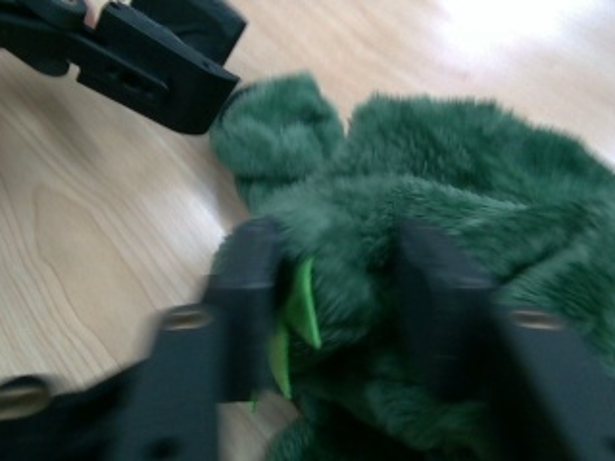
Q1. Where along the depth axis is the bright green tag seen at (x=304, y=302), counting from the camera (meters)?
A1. Approx. 0.089 m

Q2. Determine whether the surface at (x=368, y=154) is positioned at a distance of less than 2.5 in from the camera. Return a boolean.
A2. False

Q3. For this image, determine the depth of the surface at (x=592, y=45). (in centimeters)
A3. Approx. 27.4 cm

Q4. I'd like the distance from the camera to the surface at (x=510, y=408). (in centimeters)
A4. Approx. 6.1 cm

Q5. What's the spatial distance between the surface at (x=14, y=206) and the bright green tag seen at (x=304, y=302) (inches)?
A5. Approx. 5.2 in

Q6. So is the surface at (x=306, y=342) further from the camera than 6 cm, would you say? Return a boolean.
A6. True

